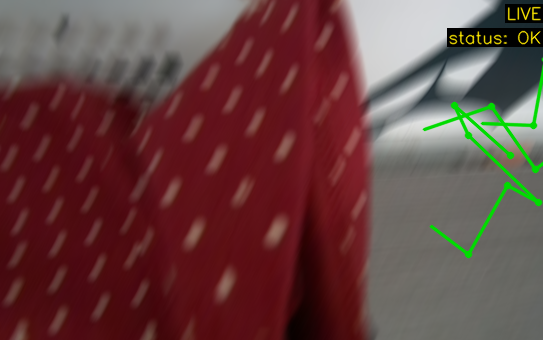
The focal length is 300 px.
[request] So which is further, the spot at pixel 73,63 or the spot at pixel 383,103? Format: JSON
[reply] {"estimate": "spot at pixel 383,103"}
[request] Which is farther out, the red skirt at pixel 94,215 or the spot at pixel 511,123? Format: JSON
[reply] {"estimate": "spot at pixel 511,123"}
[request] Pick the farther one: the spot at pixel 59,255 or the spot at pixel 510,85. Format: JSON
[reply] {"estimate": "spot at pixel 510,85"}
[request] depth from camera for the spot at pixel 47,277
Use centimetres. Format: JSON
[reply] {"estimate_cm": 14.0}
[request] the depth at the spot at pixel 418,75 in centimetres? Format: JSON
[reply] {"estimate_cm": 17.8}
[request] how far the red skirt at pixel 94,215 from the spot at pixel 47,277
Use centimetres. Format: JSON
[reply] {"estimate_cm": 3.1}
